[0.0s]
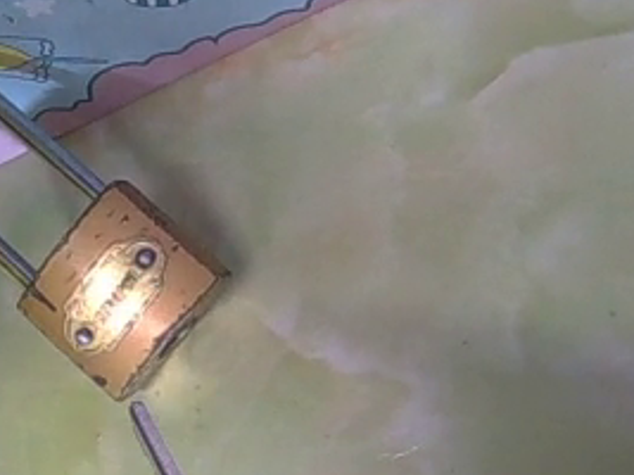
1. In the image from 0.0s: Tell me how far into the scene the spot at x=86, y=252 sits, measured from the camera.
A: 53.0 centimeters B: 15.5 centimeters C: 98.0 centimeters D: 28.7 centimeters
B: 15.5 centimeters
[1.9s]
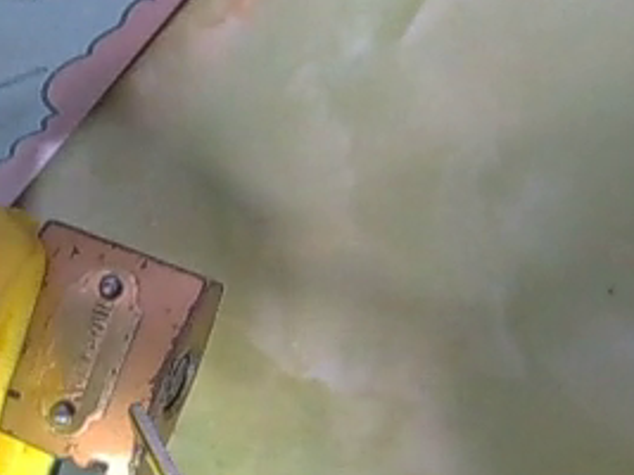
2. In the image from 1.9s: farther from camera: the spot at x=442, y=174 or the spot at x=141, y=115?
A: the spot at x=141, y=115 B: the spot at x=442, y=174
A: the spot at x=141, y=115
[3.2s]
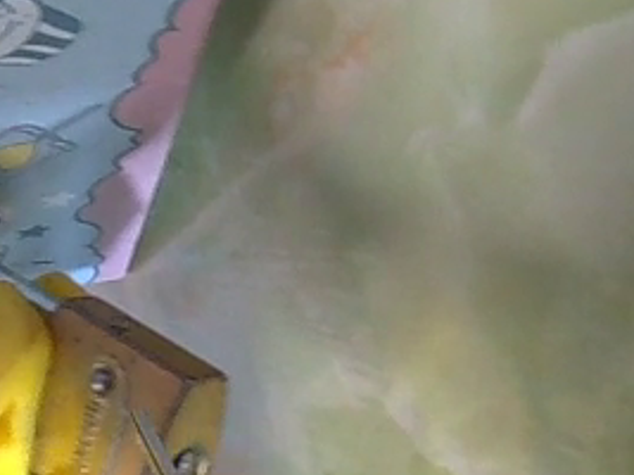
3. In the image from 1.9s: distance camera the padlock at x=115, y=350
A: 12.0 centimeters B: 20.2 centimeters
A: 12.0 centimeters
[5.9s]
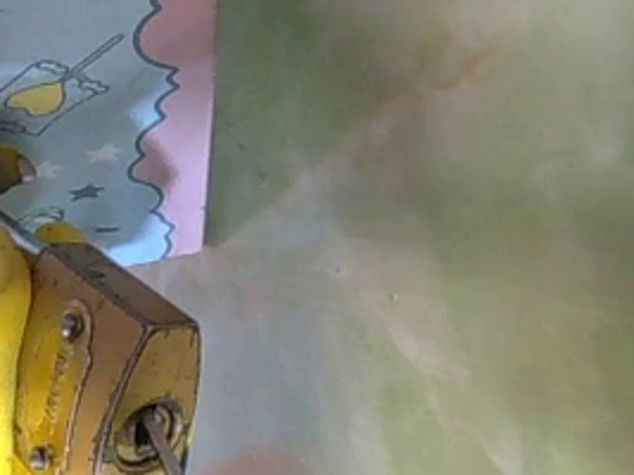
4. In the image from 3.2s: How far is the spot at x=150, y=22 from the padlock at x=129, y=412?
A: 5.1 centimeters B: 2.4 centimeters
A: 5.1 centimeters
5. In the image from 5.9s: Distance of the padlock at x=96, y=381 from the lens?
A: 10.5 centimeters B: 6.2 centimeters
A: 10.5 centimeters
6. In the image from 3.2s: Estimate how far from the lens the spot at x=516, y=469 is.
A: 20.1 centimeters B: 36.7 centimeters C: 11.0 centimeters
C: 11.0 centimeters
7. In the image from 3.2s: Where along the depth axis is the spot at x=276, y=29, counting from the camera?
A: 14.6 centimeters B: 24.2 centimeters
A: 14.6 centimeters
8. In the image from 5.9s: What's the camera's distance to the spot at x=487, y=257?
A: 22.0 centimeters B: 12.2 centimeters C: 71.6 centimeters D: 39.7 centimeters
B: 12.2 centimeters
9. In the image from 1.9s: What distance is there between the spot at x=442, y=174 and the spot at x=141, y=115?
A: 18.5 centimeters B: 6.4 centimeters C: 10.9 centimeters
B: 6.4 centimeters
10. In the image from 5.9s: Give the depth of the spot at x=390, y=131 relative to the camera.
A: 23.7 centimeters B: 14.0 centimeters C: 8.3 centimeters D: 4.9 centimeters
B: 14.0 centimeters
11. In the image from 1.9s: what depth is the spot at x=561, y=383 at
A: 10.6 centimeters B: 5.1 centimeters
A: 10.6 centimeters
